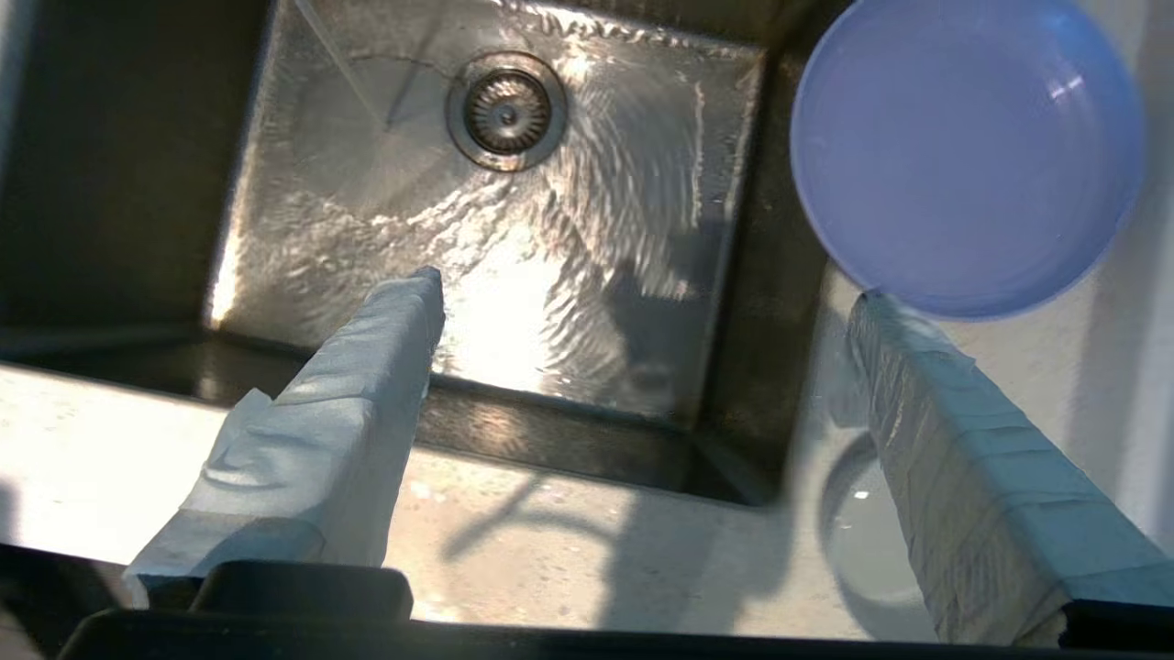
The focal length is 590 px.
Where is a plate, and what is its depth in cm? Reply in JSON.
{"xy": [962, 147], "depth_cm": 34.7}
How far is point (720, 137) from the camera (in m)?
0.596
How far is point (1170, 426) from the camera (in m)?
0.355
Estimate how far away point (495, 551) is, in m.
0.349
